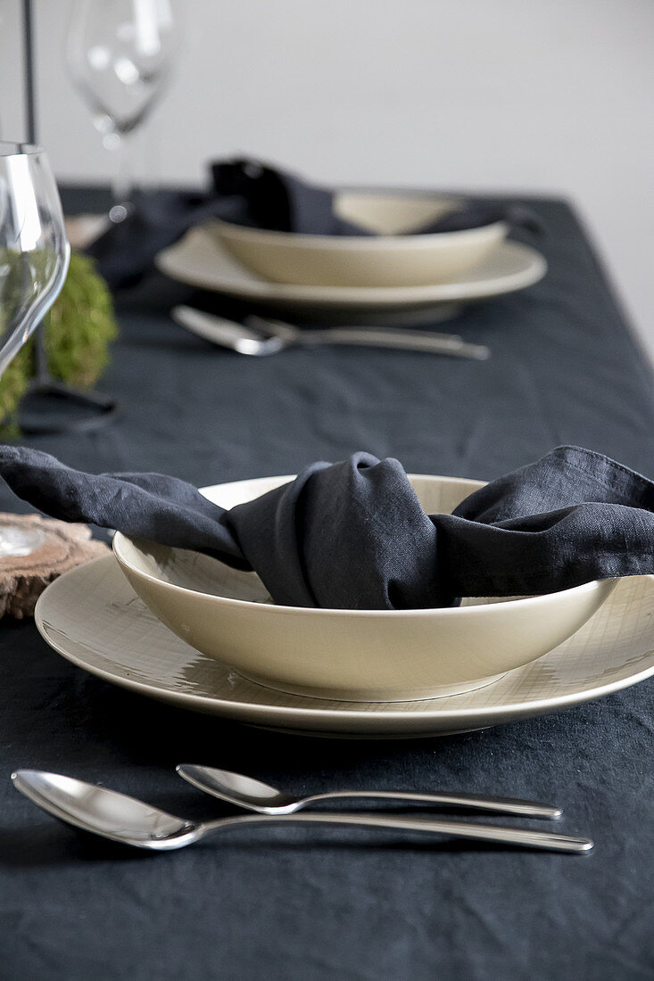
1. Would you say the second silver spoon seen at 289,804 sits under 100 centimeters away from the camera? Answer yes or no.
yes
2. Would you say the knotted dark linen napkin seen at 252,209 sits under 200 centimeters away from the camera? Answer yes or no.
yes
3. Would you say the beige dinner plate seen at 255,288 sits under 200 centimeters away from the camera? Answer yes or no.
yes
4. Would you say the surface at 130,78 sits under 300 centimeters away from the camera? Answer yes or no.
yes
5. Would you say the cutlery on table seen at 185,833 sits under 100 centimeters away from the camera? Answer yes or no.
yes
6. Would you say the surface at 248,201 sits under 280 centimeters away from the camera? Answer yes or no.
yes
